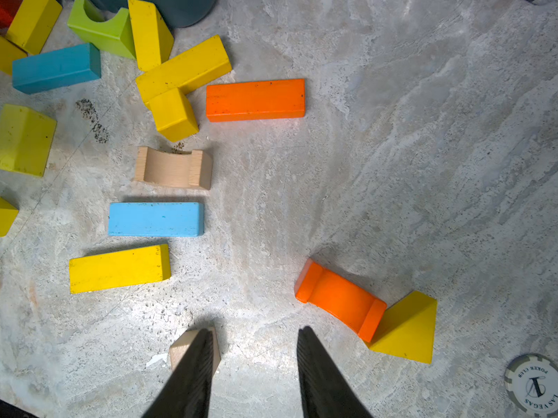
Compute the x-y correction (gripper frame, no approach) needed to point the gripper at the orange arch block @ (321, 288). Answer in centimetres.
5.9 to the right, then 5.2 down

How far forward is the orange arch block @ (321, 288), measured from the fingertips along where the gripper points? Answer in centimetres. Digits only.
7.9

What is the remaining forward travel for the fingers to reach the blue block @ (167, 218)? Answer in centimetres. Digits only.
12.1

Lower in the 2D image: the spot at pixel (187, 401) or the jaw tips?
the spot at pixel (187, 401)

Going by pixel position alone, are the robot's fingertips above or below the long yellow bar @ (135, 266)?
below

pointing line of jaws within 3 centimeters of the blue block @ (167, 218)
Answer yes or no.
no

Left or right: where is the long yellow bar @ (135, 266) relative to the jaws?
left

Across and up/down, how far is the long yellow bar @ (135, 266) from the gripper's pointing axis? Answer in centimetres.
10.1 to the left, then 5.2 down

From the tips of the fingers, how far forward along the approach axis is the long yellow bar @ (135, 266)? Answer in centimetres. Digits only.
10.3

